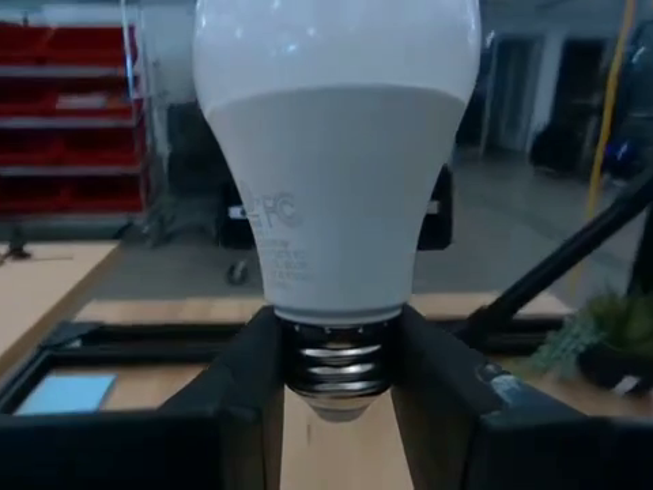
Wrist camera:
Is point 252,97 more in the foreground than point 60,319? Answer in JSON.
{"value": true}
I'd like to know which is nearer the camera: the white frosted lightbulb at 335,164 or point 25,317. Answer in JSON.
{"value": "white frosted lightbulb at 335,164"}
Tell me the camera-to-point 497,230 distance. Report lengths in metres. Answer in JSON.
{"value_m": 3.69}
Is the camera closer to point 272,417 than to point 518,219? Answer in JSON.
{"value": true}
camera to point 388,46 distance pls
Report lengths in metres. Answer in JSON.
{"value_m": 0.07}
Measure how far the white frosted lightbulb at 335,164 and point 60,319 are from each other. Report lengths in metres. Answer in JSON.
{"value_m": 0.69}
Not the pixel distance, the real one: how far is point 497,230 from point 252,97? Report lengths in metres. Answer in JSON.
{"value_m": 3.87}
